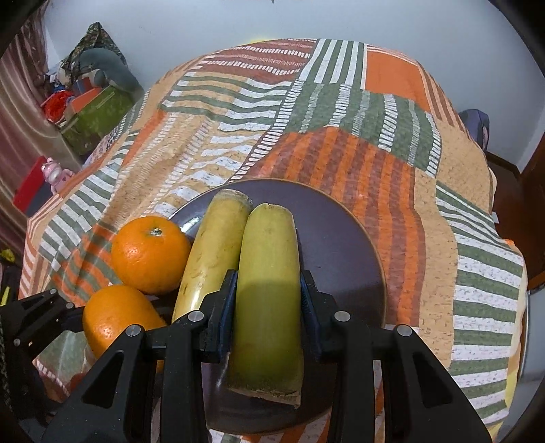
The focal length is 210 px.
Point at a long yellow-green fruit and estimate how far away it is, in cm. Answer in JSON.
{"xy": [265, 359], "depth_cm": 7.4}
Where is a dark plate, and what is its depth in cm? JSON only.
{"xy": [337, 251], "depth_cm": 13.3}
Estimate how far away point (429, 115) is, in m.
0.203
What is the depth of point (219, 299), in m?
0.088
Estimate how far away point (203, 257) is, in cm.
12.5
